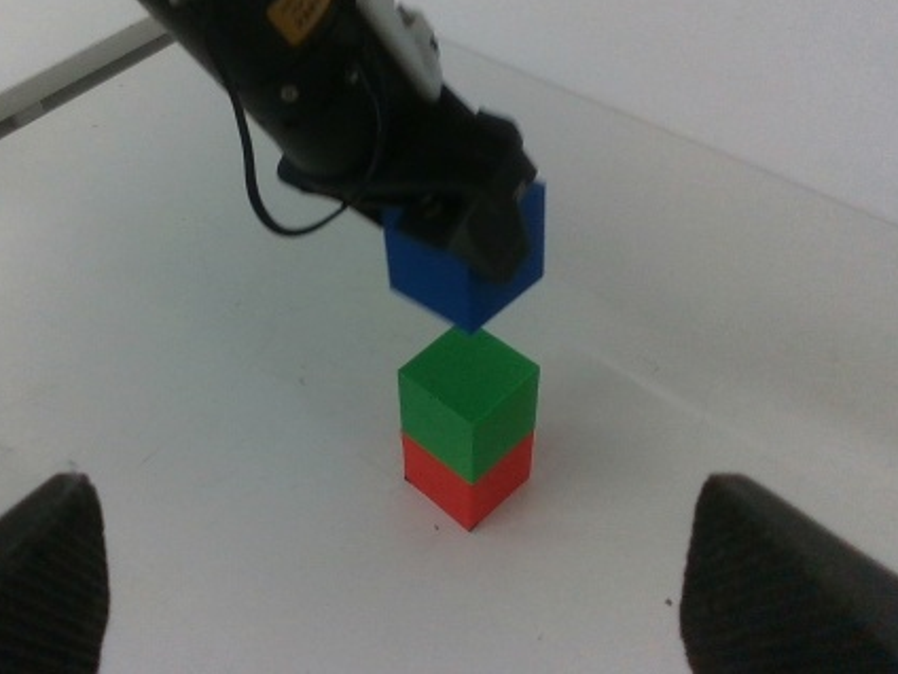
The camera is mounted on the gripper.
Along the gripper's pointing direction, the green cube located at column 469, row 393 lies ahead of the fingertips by 30.9 cm.
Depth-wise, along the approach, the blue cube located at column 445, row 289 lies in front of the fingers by 27.0 cm.
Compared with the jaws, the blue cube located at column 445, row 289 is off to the right.
